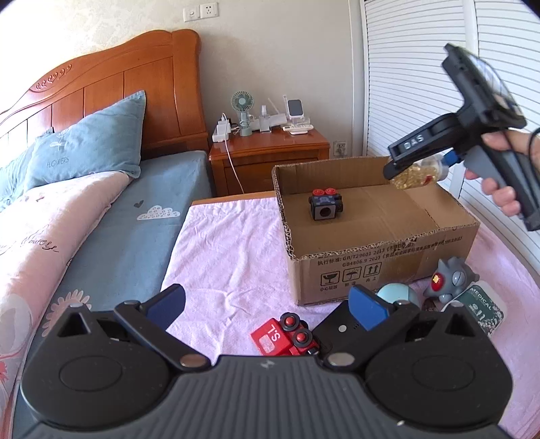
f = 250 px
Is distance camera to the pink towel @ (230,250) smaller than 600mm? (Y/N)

Y

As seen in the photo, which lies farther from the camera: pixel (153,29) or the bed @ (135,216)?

pixel (153,29)

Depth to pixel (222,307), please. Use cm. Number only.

28.5

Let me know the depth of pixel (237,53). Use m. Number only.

1.008

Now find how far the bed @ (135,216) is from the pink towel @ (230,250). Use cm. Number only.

42.6

